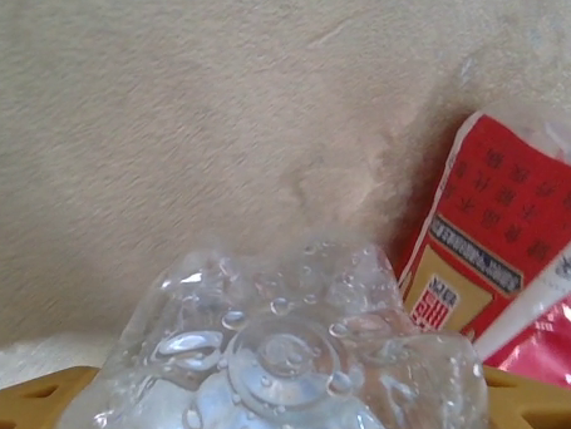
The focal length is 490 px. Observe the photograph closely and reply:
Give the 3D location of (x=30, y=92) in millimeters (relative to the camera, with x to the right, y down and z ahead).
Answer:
(-39, -19, 72)

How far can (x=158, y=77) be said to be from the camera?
8.2 cm

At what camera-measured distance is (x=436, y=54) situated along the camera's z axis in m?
0.115

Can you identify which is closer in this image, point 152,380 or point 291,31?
point 152,380

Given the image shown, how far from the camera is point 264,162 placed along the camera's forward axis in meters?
0.104

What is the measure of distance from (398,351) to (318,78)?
5.7 cm

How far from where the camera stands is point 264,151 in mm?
102

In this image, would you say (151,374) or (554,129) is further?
(554,129)

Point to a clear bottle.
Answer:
(275, 398)

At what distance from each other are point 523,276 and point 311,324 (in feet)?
0.191

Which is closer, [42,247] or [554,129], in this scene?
[42,247]

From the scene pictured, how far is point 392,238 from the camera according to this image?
0.468ft

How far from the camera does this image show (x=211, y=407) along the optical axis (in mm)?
60

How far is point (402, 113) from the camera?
0.119m

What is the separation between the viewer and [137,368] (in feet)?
0.213

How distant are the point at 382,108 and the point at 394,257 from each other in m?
0.051

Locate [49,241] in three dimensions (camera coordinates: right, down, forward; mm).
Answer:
(-43, 5, 86)
